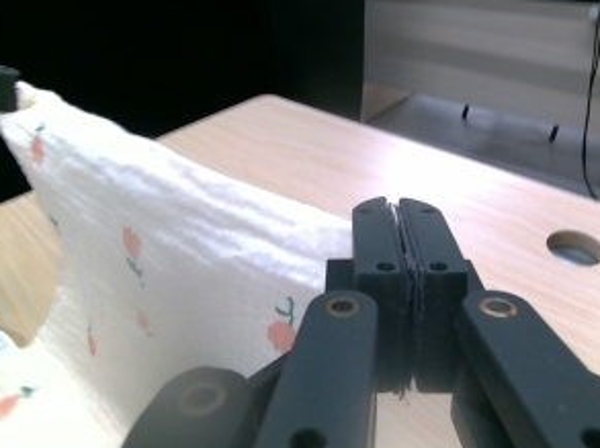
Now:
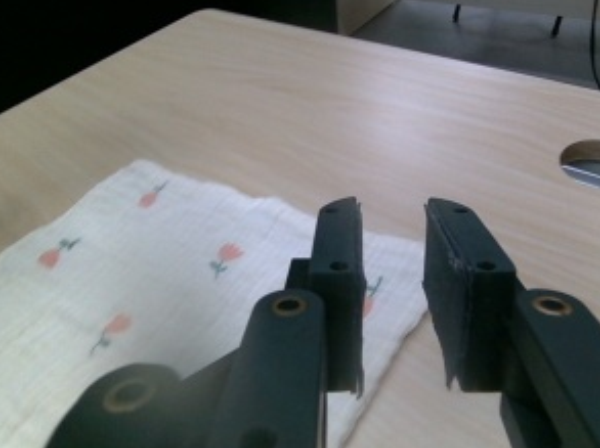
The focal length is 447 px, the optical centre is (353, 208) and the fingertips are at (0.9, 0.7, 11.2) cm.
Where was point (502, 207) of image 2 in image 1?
[502, 271]
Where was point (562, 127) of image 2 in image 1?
[548, 218]
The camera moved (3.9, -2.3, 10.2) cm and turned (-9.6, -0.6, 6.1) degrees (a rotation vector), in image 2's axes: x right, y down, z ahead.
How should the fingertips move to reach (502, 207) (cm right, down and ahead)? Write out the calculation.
Match in image 1: (502, 271)
Lens distortion: small
Without the rotation = (502, 271) rotated by (9.6, 0.6, -6.1) degrees = (508, 180)
Disparity in y = 180 - 207 = -27 px
Pixels from centre = 180 - 208 = -28 px
Depth = (focal length · move down - pixels from centre · move ahead) / disparity = (447 · (-2.3) - (-28) · 10.2) / (-27) = (-1028.1 - (-285.6)) / (-27) = -742.5 / (-27) = 27.5 cm
Right of the camera = (x - centre x) · depth / focal length = (502 - 353) · 27.5 / 447 = 9.2 cm
Down from the camera = (y - centre y) · depth / focal length = (207 - 208) · 27.5 / 447 = -0.1 cm
From the fingertips = (right, down, depth) - fingertips = (9.2, -0.1, 27.5) - (0.9, 0.7, 11.2) = (8.3, -0.8, 16.3) cm
Would the fingertips close on that exact spot? no
